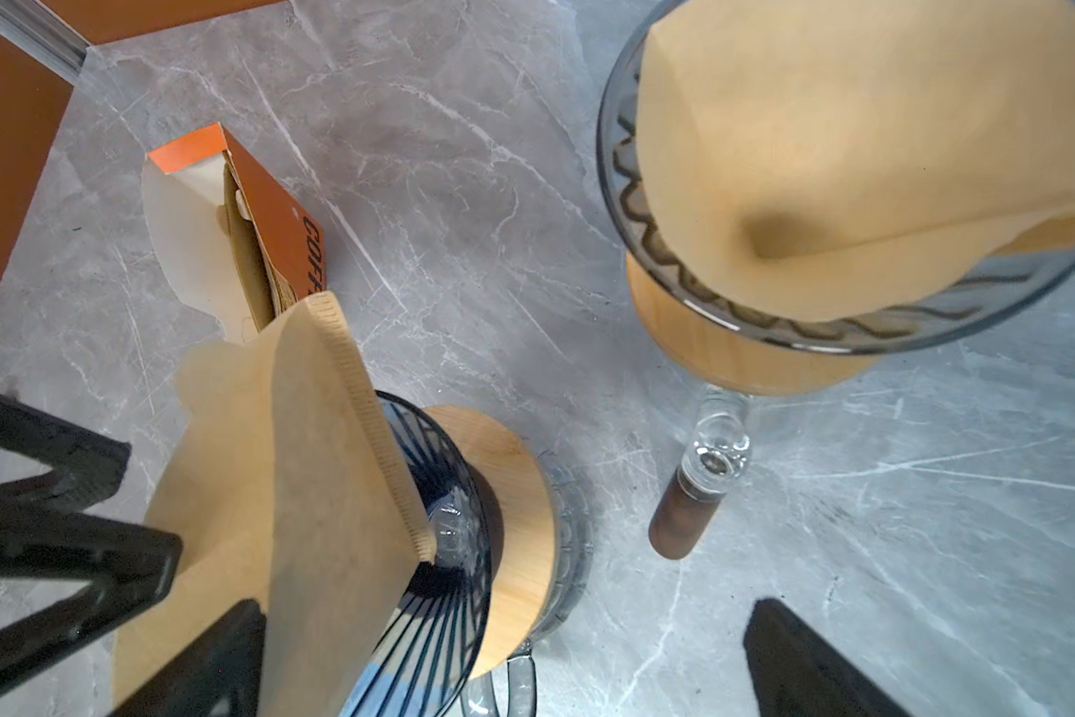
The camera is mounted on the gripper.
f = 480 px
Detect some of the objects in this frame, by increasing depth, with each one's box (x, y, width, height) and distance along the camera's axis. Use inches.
small glass vial: [649, 385, 102, 175]; 6.8 in
orange cardboard box: [143, 123, 183, 220]; 12.2 in

